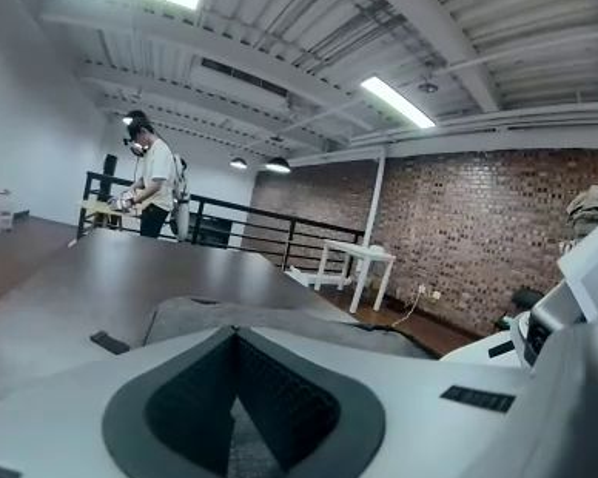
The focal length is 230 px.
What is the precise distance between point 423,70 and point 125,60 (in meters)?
4.487

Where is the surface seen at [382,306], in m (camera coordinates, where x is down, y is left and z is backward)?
(0.989, -1.253, -3.487)

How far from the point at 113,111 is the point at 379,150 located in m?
6.061

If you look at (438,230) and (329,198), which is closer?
(438,230)

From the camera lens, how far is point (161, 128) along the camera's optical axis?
4.293m

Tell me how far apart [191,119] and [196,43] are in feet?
9.955

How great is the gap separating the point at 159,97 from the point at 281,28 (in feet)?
11.501

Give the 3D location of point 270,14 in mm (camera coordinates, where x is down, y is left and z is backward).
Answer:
(-2290, 145, -1752)

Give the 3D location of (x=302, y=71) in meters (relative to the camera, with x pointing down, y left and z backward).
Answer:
(-2.305, -0.167, -2.794)

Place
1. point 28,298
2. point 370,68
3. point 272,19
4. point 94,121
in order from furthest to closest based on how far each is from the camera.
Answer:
point 94,121 → point 370,68 → point 272,19 → point 28,298

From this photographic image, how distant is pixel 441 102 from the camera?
296.0 cm

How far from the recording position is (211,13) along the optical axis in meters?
1.665

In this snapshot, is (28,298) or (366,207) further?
(366,207)

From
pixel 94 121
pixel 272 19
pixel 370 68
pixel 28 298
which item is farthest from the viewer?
pixel 94 121

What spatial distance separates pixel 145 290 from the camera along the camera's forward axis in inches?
18.30

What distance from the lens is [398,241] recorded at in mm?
3951

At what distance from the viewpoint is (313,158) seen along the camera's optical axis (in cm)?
564.3

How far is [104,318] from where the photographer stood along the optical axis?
0.306m

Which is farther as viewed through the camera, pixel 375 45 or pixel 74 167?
pixel 74 167

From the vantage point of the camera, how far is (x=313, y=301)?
751 millimetres

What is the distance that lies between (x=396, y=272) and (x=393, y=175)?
1.677 metres

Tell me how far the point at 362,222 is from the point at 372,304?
169.9cm

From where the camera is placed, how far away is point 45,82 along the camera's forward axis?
1459 millimetres
